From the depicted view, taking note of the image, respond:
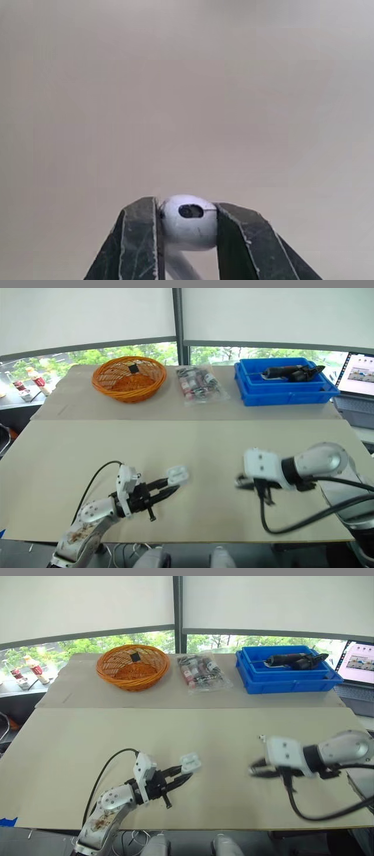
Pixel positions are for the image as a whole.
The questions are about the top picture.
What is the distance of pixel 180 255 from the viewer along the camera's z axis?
0.099 meters

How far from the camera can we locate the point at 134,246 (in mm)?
71

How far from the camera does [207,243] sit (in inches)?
3.53

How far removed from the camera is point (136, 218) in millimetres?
82

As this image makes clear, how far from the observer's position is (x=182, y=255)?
0.326 feet

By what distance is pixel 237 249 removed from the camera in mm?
77

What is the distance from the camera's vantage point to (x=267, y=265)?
6.7cm

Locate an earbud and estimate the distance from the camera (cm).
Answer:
(189,222), 8.8 cm

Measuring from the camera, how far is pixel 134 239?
0.073 m
